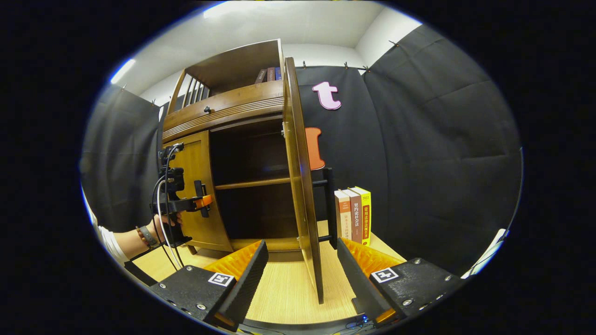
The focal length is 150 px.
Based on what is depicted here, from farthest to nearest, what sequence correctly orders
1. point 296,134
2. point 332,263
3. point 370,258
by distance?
point 332,263
point 296,134
point 370,258

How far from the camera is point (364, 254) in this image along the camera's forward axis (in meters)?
0.099

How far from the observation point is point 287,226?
662mm

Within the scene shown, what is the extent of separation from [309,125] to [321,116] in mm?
118

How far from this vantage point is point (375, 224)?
0.917m

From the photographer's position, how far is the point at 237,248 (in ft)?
1.529

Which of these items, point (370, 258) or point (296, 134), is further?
point (296, 134)

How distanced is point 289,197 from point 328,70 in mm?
1181

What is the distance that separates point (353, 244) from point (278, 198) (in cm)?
70.3

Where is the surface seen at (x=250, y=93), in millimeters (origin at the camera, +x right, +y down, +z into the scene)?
(-169, -305, 432)

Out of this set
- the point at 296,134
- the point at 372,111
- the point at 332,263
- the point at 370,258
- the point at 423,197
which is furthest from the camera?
the point at 372,111

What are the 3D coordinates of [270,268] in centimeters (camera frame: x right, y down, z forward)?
(-10.4, 40.6, 43.2)

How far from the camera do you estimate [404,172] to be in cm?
82.4

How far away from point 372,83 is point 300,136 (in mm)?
1251

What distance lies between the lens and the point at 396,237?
0.845 meters

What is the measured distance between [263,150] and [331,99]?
0.649 metres

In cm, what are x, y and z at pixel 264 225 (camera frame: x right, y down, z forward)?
(-17.2, 31.2, 68.8)

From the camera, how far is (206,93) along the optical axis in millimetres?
804

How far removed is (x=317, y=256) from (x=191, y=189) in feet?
1.680

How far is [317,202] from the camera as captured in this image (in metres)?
0.932

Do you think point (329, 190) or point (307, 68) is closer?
point (329, 190)

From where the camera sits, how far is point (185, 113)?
0.435 metres

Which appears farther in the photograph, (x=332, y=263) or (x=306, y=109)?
(x=306, y=109)
